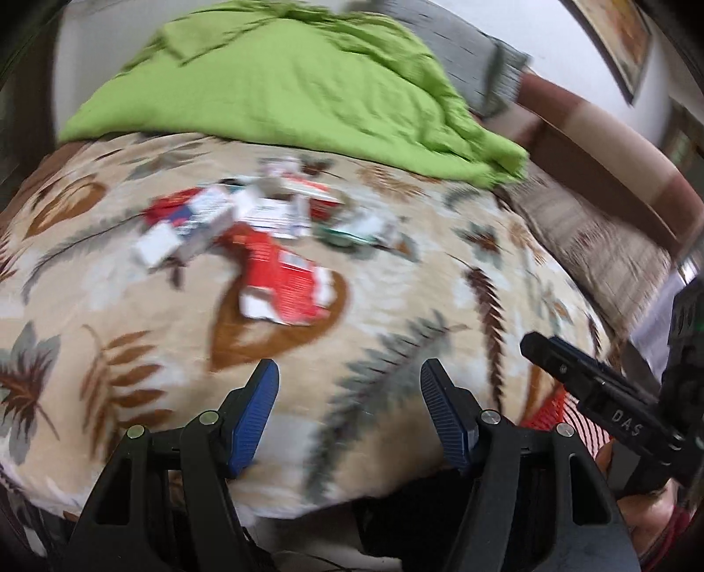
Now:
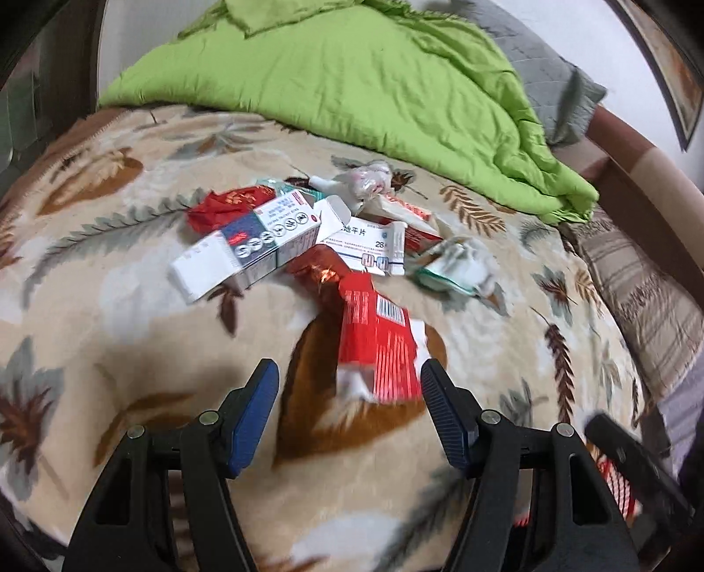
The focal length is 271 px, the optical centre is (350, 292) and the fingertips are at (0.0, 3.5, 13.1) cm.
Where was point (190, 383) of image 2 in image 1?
[148, 324]
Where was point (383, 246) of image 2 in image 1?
[291, 217]
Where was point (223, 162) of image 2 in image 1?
[168, 175]
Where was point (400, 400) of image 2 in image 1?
[303, 322]
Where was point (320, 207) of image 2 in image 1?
[238, 194]
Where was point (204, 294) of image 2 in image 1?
[158, 263]
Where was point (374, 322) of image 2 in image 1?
[278, 269]
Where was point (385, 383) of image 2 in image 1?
[288, 310]
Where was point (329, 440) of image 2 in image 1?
[247, 353]
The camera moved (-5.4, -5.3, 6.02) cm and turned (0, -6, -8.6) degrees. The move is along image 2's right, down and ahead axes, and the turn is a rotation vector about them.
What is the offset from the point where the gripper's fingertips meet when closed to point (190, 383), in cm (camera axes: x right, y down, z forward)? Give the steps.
In image 1: (148, 324)
Lens distortion: too large to triangulate
Estimated depth ≈ 13.8 cm
Right of the camera ≈ -9.8 cm
Down from the camera ≈ 5.5 cm
From the fingertips = (right, down, depth) - fingertips = (-9.8, 5.5, 13.8) - (0.0, 3.5, 13.1) = (-9.8, 2.0, 0.7) cm
Is that point where the fingertips would close? no
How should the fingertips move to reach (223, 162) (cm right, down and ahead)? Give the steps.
In image 1: (168, 175)
Lens distortion: too large to triangulate
Estimated depth ≈ 26.0 cm
Right of the camera ≈ -14.6 cm
Down from the camera ≈ -15.0 cm
From the fingertips = (right, down, depth) - fingertips = (-14.6, -15.0, 26.0) - (0.0, 3.5, 13.1) = (-14.6, -18.5, 12.9) cm
Is that point where the fingertips would close? no
